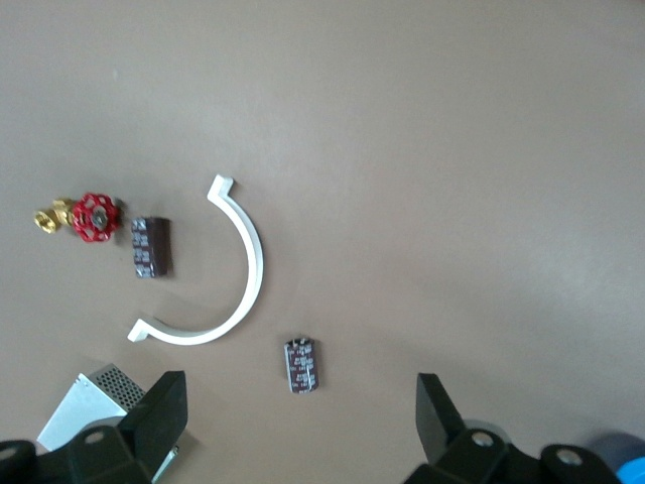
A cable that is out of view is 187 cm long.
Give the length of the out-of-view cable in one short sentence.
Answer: The cable is 187 cm long.
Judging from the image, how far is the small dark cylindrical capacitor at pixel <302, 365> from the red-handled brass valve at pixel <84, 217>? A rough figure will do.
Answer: 10 in.
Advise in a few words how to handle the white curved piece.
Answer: Grip gently, avoid bending it.
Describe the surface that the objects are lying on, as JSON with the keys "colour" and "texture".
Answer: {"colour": "greyish beige", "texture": "smooth and plain"}
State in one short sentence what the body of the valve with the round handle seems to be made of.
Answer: It seems to be made of brass.
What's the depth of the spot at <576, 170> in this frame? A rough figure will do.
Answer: 14 in.
